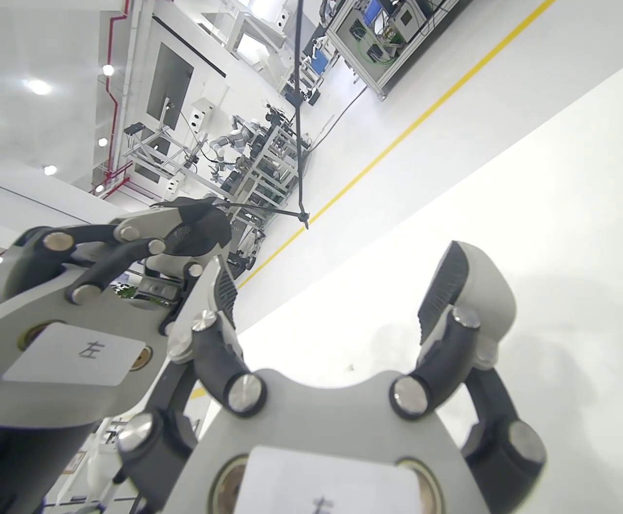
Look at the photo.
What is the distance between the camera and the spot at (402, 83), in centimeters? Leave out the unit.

245.7

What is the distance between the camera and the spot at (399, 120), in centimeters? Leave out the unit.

207.8

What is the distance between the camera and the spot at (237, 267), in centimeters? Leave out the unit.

389.1

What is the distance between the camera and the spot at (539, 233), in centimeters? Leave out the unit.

19.9

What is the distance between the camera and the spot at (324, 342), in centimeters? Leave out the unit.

35.1

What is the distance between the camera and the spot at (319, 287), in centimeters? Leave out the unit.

44.2

